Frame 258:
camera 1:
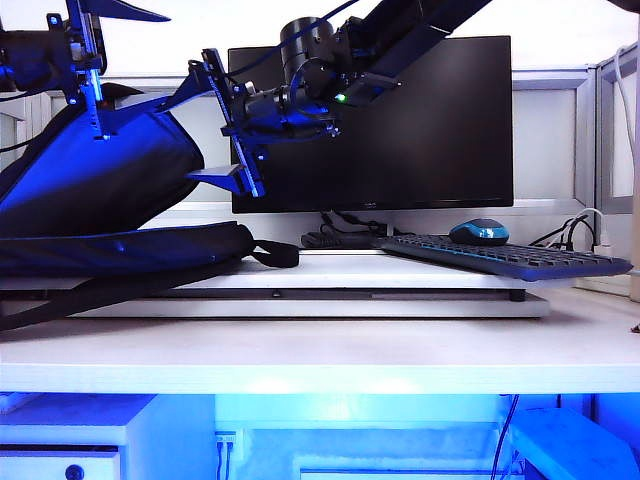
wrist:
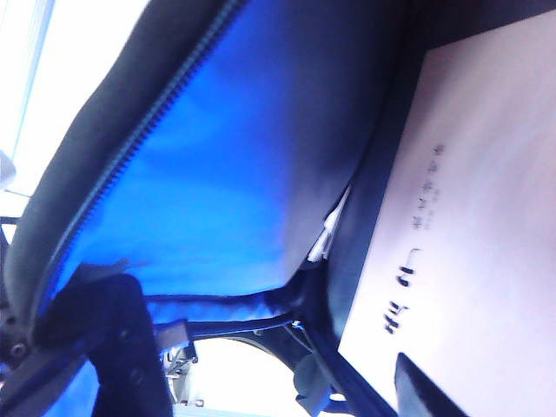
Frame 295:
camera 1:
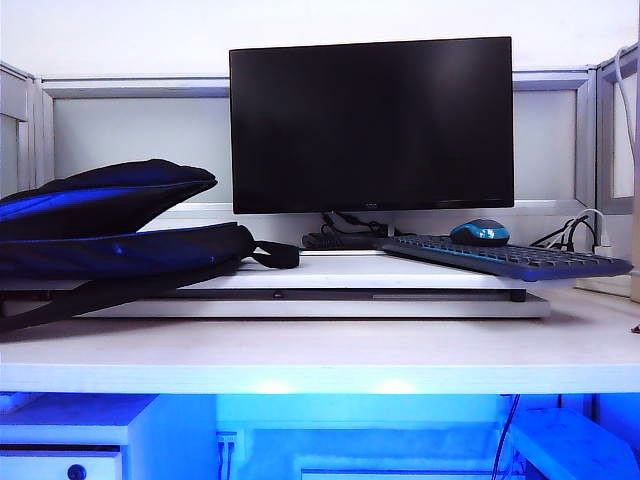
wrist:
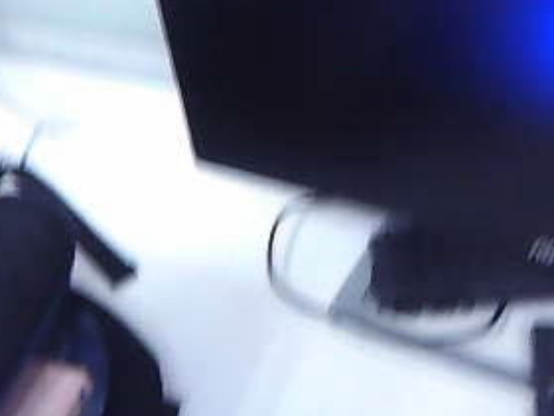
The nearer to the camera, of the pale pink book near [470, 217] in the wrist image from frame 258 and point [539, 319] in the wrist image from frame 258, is point [539, 319] in the wrist image from frame 258.
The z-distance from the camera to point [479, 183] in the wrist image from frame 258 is 19.1 cm.
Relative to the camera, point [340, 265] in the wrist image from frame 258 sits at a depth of 29.4 cm.
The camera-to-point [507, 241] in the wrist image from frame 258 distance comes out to 17.2 cm.
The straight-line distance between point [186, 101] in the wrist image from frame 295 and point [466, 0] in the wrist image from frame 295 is 24.3 cm.
